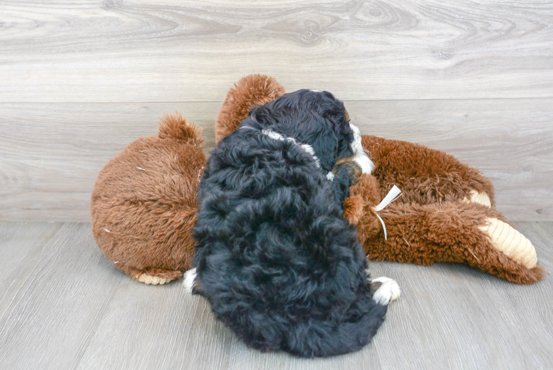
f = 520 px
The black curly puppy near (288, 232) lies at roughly 575 millimeters from the camera.
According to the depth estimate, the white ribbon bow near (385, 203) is 739 millimeters from the camera.
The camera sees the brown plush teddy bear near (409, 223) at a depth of 706 millimeters.
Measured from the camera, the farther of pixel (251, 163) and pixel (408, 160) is pixel (408, 160).
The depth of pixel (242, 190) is 595 millimeters.
